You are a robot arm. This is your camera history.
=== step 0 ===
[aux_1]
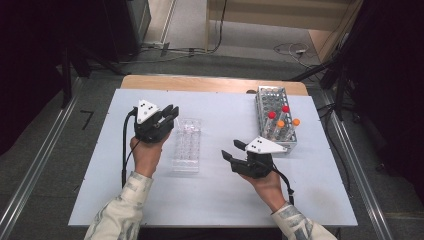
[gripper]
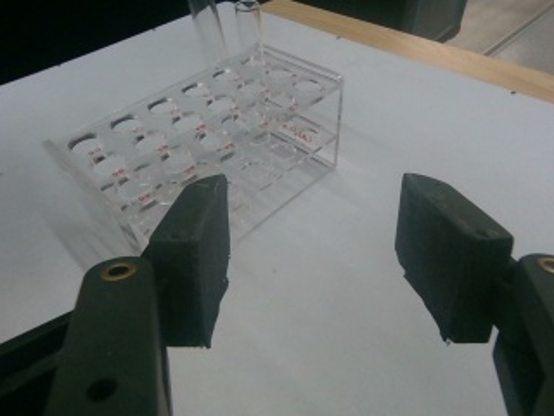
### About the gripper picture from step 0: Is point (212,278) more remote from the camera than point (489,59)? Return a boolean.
False

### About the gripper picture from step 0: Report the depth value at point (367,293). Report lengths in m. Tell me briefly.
About 0.207m from the camera.

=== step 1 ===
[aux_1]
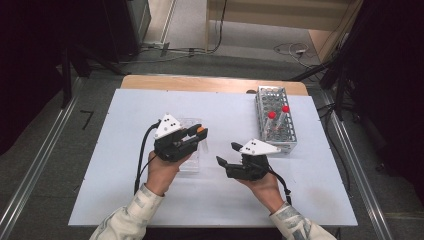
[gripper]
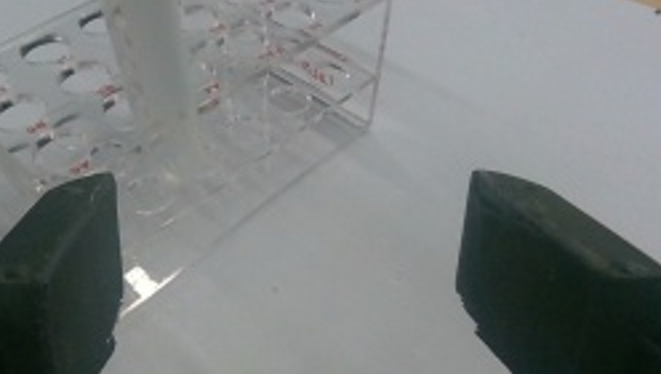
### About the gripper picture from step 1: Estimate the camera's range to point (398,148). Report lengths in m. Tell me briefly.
Approximately 0.269m.

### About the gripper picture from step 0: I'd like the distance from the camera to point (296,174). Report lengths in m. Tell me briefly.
Somewhere near 0.273m.

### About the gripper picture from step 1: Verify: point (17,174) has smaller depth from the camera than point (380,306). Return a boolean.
True

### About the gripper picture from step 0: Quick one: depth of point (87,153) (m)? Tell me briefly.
I'd estimate 0.195m.

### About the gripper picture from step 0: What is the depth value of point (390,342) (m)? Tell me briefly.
It's roughly 0.187m from the lens.

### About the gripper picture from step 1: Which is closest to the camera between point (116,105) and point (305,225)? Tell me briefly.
Point (116,105), it seems.

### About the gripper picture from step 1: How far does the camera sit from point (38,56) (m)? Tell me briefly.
The camera is 0.194m from point (38,56).

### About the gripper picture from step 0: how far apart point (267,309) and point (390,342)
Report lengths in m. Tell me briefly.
They're about 0.066m apart.

